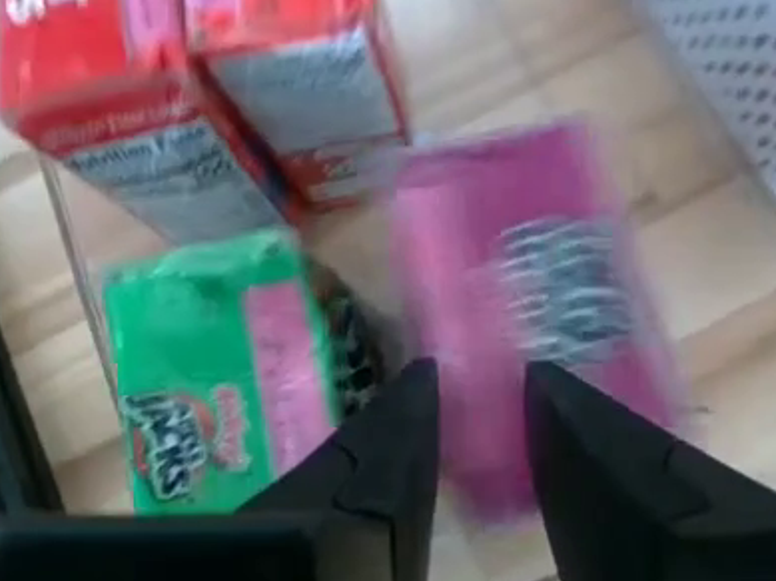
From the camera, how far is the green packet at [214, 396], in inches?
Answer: approx. 4.7 inches
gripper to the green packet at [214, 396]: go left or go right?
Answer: left
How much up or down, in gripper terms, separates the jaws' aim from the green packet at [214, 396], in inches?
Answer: 0.2 inches down
